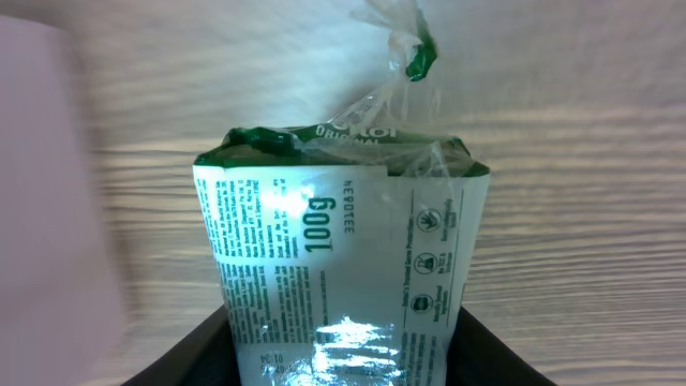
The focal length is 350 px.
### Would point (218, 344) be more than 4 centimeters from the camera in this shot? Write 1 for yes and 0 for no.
1

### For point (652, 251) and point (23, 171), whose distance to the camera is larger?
Point (652, 251).

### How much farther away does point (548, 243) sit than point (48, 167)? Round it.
3 centimeters.

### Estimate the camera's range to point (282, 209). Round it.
6 centimeters.

